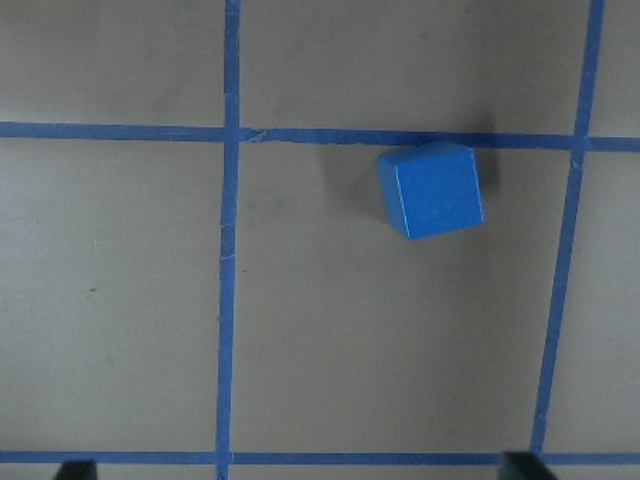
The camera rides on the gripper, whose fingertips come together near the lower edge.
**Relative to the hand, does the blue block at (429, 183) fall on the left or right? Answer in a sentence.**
From the hand's current position, the blue block at (429, 183) is to the right.

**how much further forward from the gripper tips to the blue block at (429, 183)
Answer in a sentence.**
Along the tool axis, the blue block at (429, 183) sits beyond the tool tip by 9.7 in.

